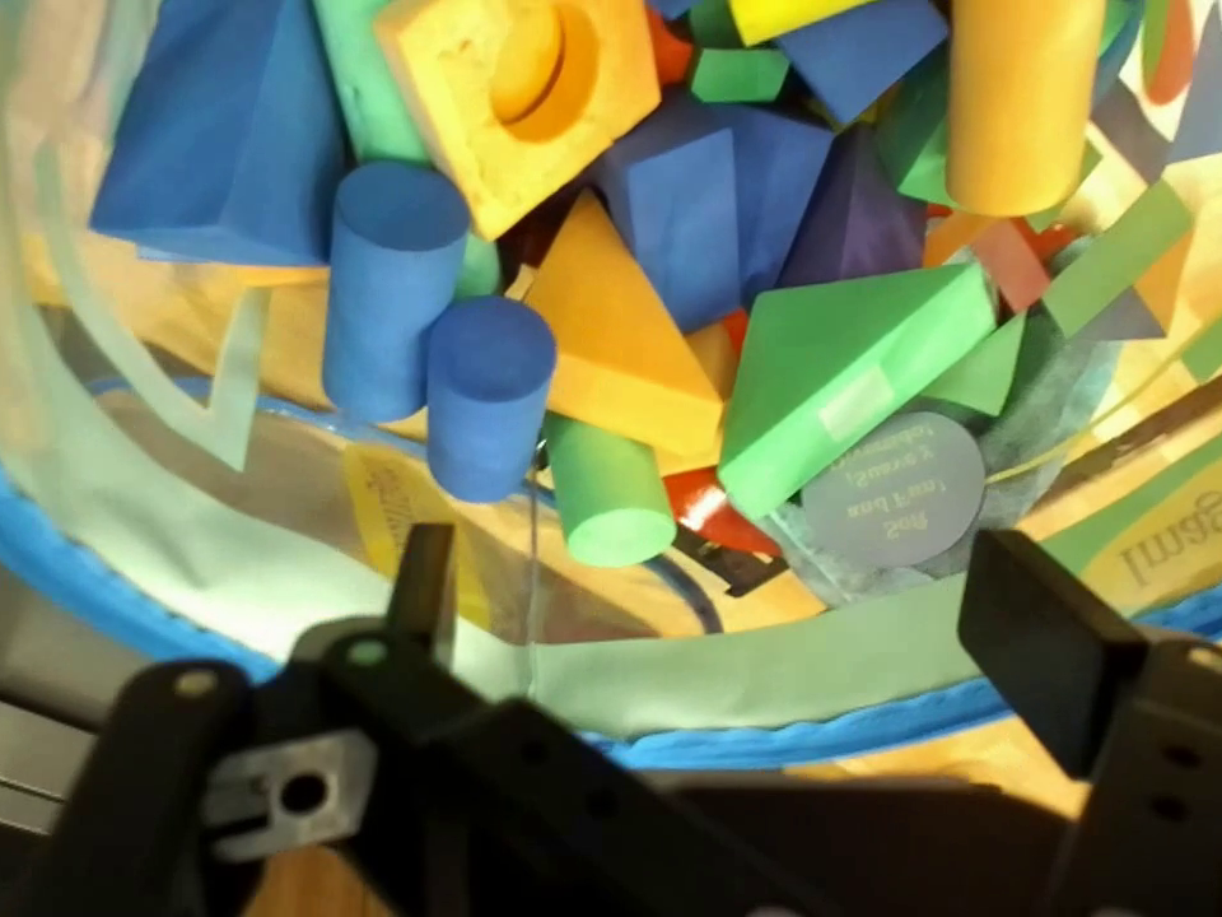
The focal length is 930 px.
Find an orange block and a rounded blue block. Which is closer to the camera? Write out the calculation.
Orange block: pixel (634, 386), depth ≈ 29.3 cm
Rounded blue block: pixel (402, 218), depth ≈ 26.0 cm
Depths: 26.0 < 29.3
Answer: rounded blue block
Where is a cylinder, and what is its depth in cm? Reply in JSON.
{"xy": [1025, 46], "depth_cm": 25.9}
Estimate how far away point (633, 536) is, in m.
0.31
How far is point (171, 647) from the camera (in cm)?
22.8
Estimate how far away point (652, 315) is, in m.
0.30
